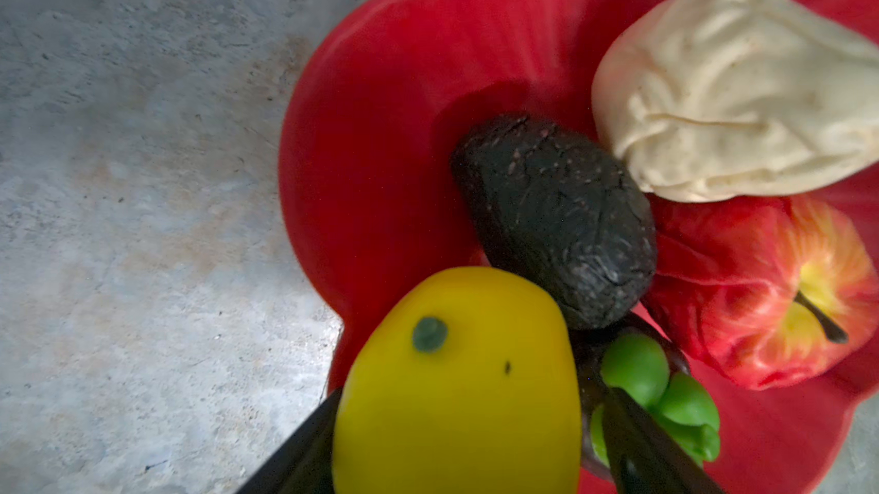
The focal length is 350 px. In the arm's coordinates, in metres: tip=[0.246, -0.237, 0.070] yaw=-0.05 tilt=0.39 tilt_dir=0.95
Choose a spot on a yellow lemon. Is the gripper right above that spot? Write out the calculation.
Yellow lemon: pixel (459, 422)
Going straight down, the gripper lands at: (479, 398)
Gap right in the picture: about -0.009 m
Gap up in the picture: about 0.014 m, after correcting for the viewing angle (in raw pixels, the point is below the landing spot)
Picture right, in the arm's axes = (cos(yaw), sin(yaw)) = (cos(-0.05), sin(-0.05)) = (0.999, -0.050)
Picture up, in the arm's axes = (-sin(yaw), cos(yaw)) = (0.050, 0.999)
Move = gap right * picture right + gap up * picture up = -0.009 * (0.999, -0.050) + 0.014 * (0.050, 0.999) = (-0.008, 0.014) m
Goal = tip + move = (0.246, -0.237) + (-0.008, 0.014) = (0.238, -0.223) m
Distance to move = sqrt((-0.008)^2 + 0.014^2) = 0.016 m
Lined up (within 0.02 m)? 0.016 < 0.02, so yes
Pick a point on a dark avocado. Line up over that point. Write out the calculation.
Dark avocado: pixel (562, 218)
Going straight down, the gripper lands at: (479, 398)
Gap right in the picture: about 0.029 m
Gap up in the picture: about 0.043 m
Picture right, in the arm's axes = (cos(yaw), sin(yaw)) = (cos(-0.05), sin(-0.05)) = (0.999, -0.050)
Picture up, in the arm's axes = (-sin(yaw), cos(yaw)) = (0.050, 0.999)
Move = gap right * picture right + gap up * picture up = 0.029 * (0.999, -0.050) + 0.043 * (0.050, 0.999) = (0.031, 0.042) m
Goal = tip + move = (0.246, -0.237) + (0.031, 0.042) = (0.277, -0.195) m
Distance to move = sqrt(0.031^2 + 0.042^2) = 0.052 m
Lined up already (within 0.02 m)? 0.052 >= 0.02, so no
